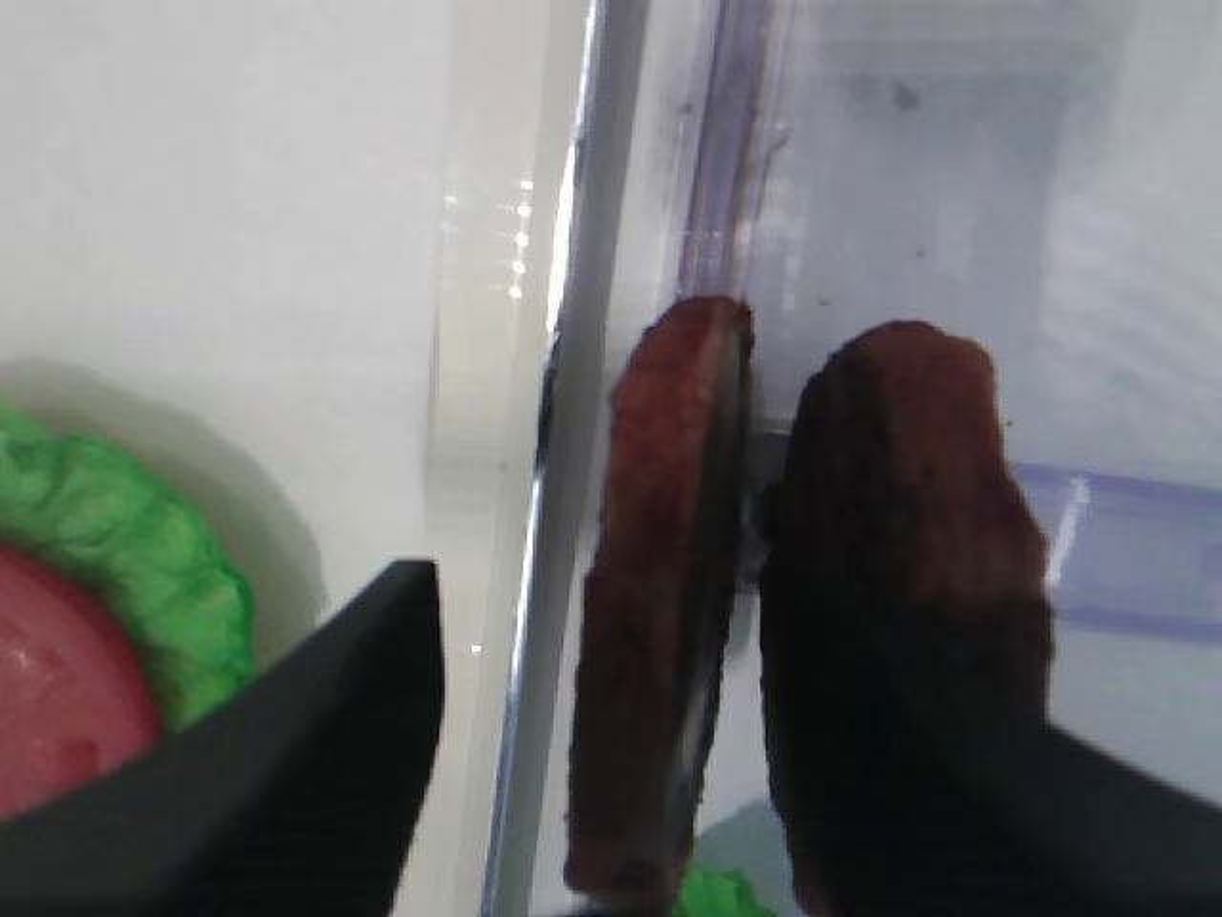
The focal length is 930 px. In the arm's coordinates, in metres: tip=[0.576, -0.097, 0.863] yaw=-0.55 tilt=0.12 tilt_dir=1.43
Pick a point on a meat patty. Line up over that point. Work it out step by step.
Meat patty: pixel (659, 583)
Going straight down, the gripper lands at: (612, 620)
Gap right in the picture: about 0.006 m
Gap up in the picture: about 0.011 m
Picture right, in the arm's axes = (cos(yaw), sin(yaw)) = (cos(-0.55), sin(-0.55)) = (0.853, -0.523)
Picture up, in the arm's axes = (-sin(yaw), cos(yaw)) = (0.523, 0.853)
Move = gap right * picture right + gap up * picture up = 0.006 * (0.853, -0.523) + 0.011 * (0.523, 0.853) = (0.011, 0.006) m
Target = tip + move = (0.576, -0.097) + (0.011, 0.006) = (0.587, -0.091) m
Distance to move = sqrt(0.011^2 + 0.006^2) = 0.013 m
Lined up before moving (within 0.02 m)? 0.013 < 0.02, so yes
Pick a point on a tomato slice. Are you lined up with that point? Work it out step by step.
Tomato slice: pixel (79, 711)
Going straight down, the gripper lands at: (612, 620)
Gap right in the picture: about -0.101 m
Gap up in the picture: about -0.042 m
Picture right, in the arm's axes = (cos(yaw), sin(yaw)) = (cos(-0.55), sin(-0.55)) = (0.853, -0.523)
Picture up, in the arm's axes = (-sin(yaw), cos(yaw)) = (0.523, 0.853)
Move = gap right * picture right + gap up * picture up = -0.101 * (0.853, -0.523) + (-0.042) * (0.523, 0.853) = (-0.108, 0.017) m
Target = tip + move = (0.576, -0.097) + (-0.108, 0.017) = (0.468, -0.080) m
Distance to move = sqrt((-0.108)^2 + 0.017^2) = 0.109 m
Lined up (within 0.02 m)? 0.109 >= 0.02, so no
